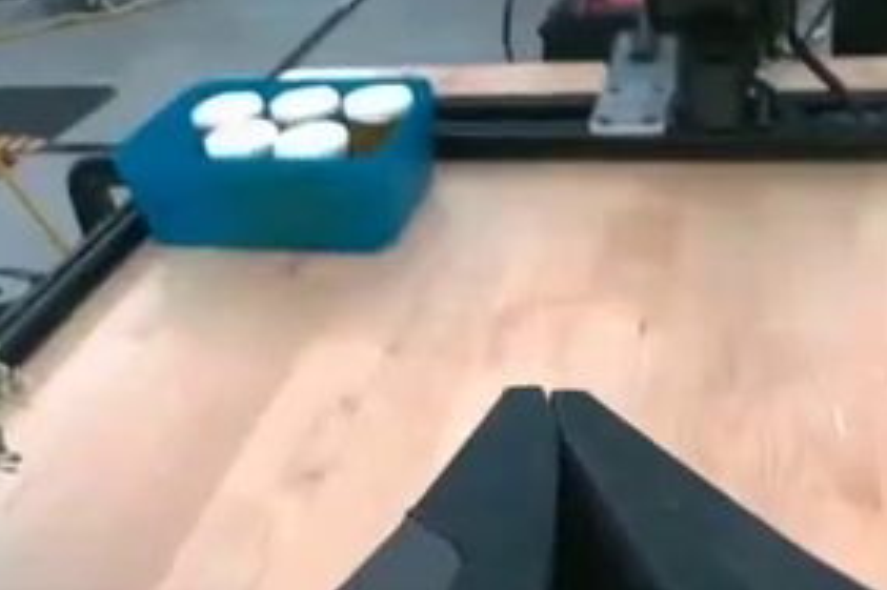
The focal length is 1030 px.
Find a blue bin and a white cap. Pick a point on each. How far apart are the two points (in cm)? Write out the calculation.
Blue bin: pixel (314, 206), depth ≈ 61.4 cm
White cap: pixel (314, 140), depth ≈ 61.6 cm
Gap in the image plane ≈ 4.0 cm
Depth gap = 61.6 − 61.4 = 0.2 cm
Straight-line distance = √(gap in the image plane² + depth gap²) = √(4.0² + 0.2²) = 4.0 cm
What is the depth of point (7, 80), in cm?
354.2
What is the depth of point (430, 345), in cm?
53.6
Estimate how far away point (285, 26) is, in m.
3.646
